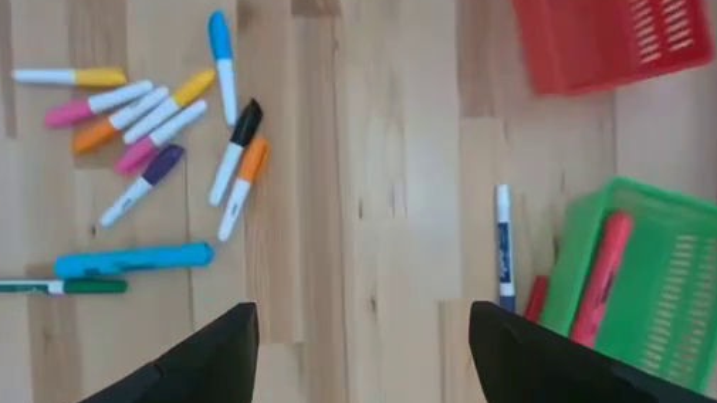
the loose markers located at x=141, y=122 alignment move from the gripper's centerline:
Left: 15 cm, up: 1 cm
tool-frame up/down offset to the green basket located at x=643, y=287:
Down: 12 cm
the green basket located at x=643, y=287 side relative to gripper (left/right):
Right
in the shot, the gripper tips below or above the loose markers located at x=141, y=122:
Below
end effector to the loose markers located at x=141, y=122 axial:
27 cm
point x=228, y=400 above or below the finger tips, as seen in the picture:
Below
